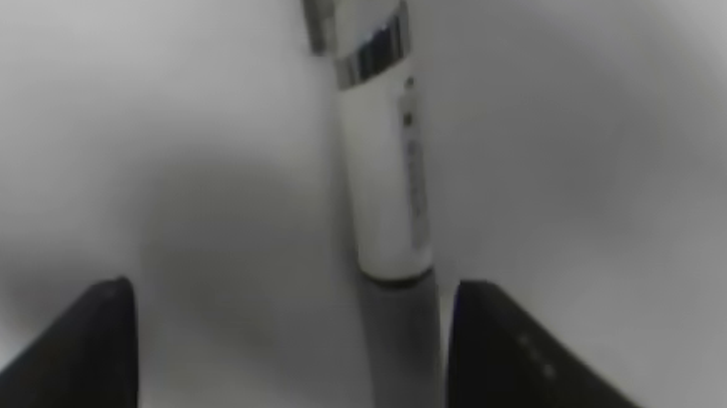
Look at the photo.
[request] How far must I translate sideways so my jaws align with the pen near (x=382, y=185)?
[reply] Right: 1.3 cm
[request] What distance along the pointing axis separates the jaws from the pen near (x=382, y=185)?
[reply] 0.6 cm
